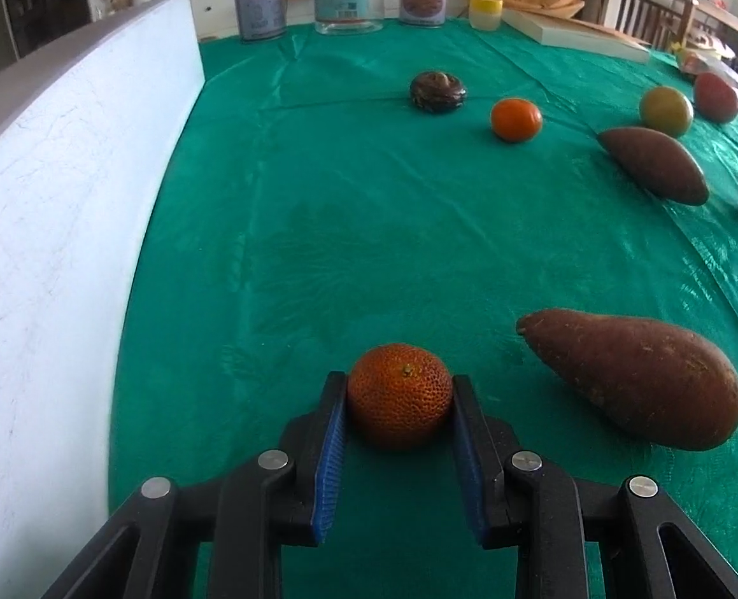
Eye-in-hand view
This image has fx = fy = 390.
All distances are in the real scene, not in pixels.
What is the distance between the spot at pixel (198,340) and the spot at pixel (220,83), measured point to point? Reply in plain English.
roughly 290mm

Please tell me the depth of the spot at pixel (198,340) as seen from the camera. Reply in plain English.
I'd estimate 146mm.

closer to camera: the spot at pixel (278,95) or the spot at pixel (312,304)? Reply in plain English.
Looks like the spot at pixel (312,304).

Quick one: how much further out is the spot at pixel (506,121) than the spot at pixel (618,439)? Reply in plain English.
I'd say 107mm.

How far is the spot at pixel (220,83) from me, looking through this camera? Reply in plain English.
317mm from the camera.

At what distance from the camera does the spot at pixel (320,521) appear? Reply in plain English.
It's about 70mm away.

